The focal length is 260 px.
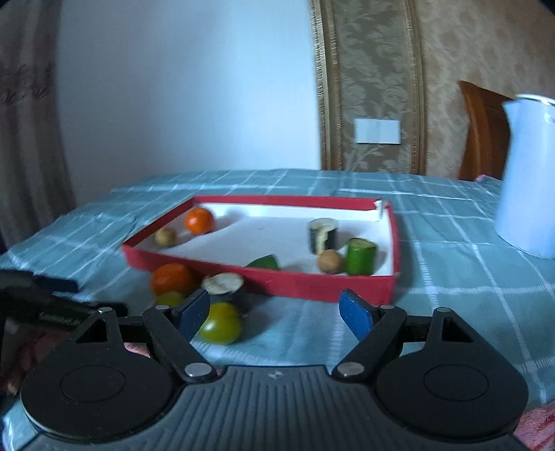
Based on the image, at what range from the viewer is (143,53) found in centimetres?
80.9

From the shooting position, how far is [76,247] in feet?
1.229

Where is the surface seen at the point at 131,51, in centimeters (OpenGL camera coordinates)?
(-63.0, 78.8, -79.9)

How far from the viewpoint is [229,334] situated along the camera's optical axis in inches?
7.23

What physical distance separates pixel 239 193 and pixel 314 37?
2.088 ft

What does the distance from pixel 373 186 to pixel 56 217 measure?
1369 mm

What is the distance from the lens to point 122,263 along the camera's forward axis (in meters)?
0.319

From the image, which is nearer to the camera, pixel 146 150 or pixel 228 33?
pixel 228 33

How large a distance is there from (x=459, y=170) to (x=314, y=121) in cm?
68.9

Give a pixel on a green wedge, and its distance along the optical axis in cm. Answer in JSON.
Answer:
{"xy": [265, 261], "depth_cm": 25.3}

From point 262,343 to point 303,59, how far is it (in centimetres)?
97.4

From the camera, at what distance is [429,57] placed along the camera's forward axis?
73.9 centimetres

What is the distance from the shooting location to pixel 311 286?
0.730 feet

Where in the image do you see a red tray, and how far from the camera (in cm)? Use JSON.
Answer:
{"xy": [312, 283], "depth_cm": 22.0}

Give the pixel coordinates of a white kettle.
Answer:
[529,173]

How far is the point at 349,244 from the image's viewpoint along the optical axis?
0.851ft

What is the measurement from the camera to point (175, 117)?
3.074ft

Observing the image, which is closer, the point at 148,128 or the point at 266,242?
the point at 266,242

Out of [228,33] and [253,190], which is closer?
[253,190]

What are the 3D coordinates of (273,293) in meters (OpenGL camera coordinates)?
(-0.002, -0.059, -0.240)
